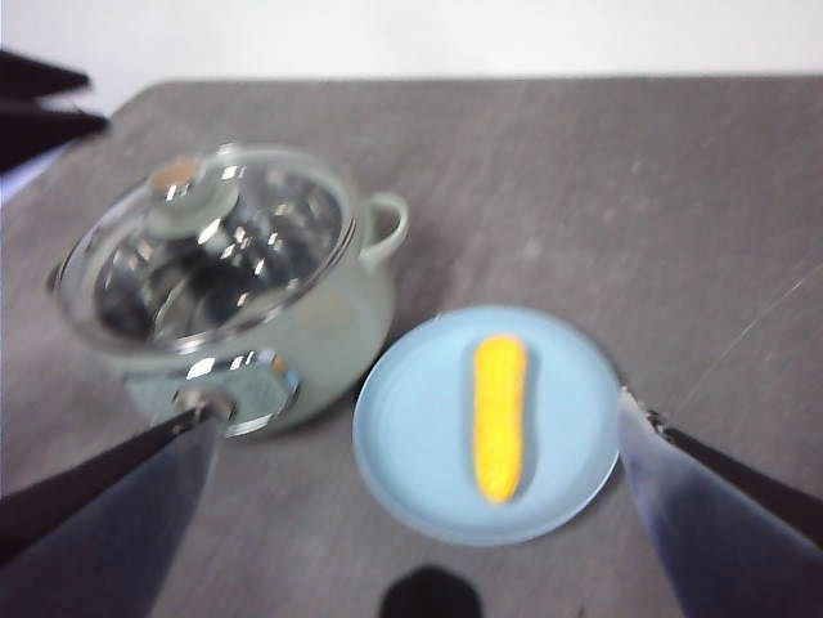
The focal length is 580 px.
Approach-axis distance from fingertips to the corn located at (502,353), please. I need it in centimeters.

28.8

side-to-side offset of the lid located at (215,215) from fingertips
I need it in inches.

left 6.0

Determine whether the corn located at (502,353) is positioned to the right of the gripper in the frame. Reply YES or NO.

YES.

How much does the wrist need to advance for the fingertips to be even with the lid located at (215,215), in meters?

0.315

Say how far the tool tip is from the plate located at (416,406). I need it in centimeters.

33.7

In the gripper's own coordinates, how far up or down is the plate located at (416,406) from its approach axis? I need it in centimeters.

down 17.1

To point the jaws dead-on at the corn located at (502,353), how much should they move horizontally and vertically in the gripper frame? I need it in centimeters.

right 6.3, down 12.2

